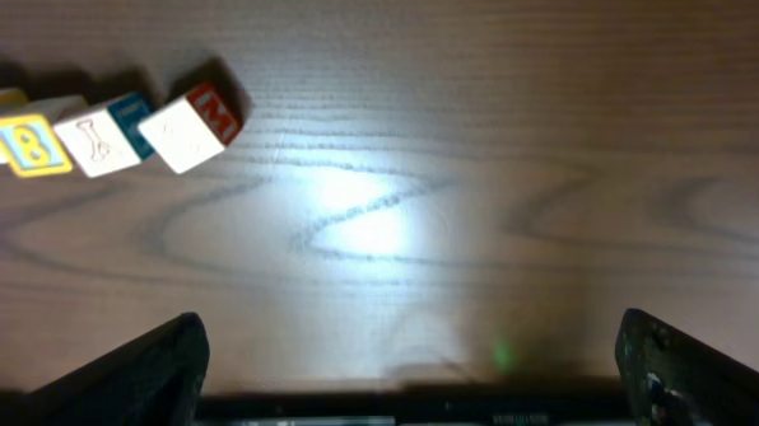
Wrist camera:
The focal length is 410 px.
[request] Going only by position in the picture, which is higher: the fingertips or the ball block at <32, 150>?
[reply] the ball block at <32, 150>
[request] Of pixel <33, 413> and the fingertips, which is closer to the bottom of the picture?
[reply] pixel <33, 413>
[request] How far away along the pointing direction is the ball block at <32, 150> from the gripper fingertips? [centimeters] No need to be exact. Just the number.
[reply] 12
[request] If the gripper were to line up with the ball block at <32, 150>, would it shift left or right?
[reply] left
